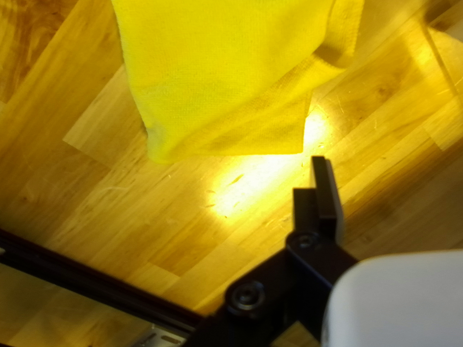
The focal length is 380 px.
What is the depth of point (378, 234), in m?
0.44
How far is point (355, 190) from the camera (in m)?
0.40
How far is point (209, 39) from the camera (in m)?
0.23
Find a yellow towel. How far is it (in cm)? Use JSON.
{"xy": [237, 42], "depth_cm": 22.7}
